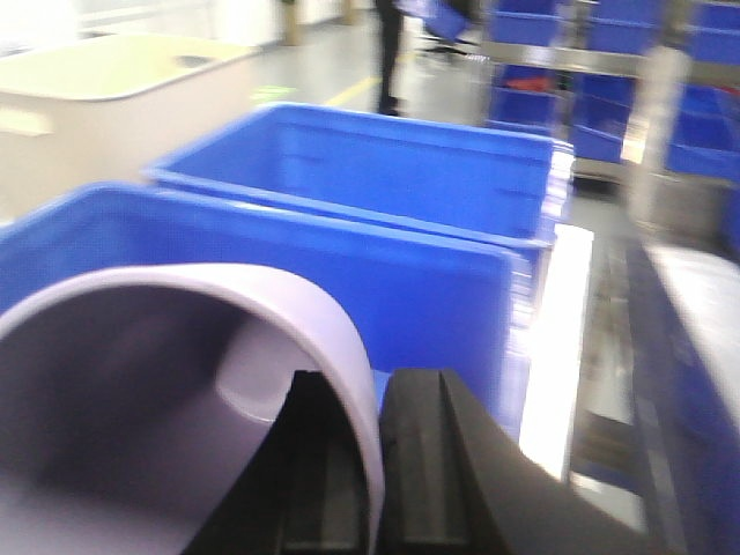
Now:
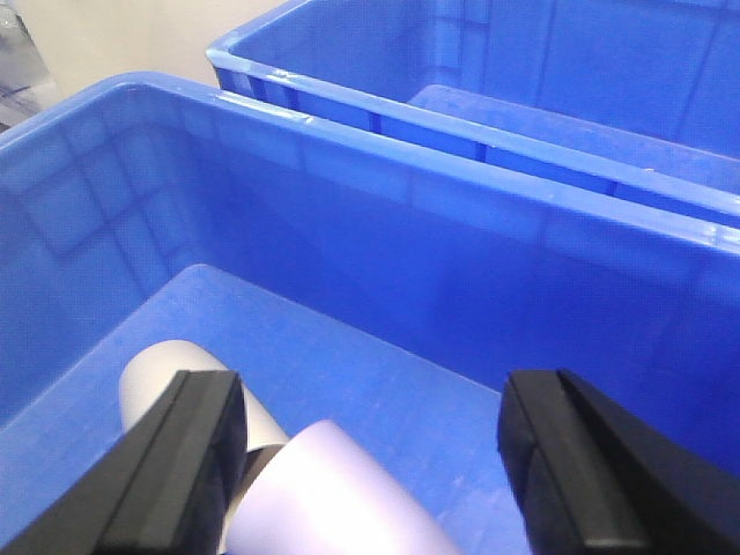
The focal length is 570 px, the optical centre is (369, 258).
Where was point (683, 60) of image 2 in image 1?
[442, 177]
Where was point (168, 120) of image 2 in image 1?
[126, 209]
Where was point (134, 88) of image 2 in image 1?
[105, 190]
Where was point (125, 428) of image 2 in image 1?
hidden
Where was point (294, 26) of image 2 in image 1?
[199, 156]
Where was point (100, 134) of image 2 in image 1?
[81, 218]
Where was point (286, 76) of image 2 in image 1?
[203, 182]
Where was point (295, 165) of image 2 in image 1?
[215, 229]
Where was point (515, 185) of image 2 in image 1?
[341, 226]
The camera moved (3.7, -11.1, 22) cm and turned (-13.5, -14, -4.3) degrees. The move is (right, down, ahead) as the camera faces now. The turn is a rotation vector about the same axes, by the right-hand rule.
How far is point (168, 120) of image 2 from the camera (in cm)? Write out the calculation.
Match in image 1: (126, 209)
Lens distortion: small
With the camera's turn undone = (126, 209) rotated by (13.5, 14, 4.3) degrees = (279, 63)
Shift in x = 279 - 168 = 111 px
Pixels from centre = 279 - 369 = -90 px
Depth = (focal length × move right - pixels from centre × move ahead) / shift = (570 × 3.7 - (-90) × 22) / 111 = (2109 - (-1980)) / 111 = 4089 / 111 = 36.8 cm
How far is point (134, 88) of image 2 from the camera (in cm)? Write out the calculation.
Match in image 1: (105, 190)
Lens distortion: small
With the camera's turn undone = (105, 190) rotated by (13.5, 14, 4.3) degrees = (260, 43)
Shift in x = 260 - 134 = 126 px
Pixels from centre = 260 - 369 = -109 px
Depth = (focal length × move right - pixels from centre × move ahead) / shift = (570 × 3.7 - (-109) × 22) / 126 = (2109 - (-2398)) / 126 = 4507 / 126 = 35.8 cm
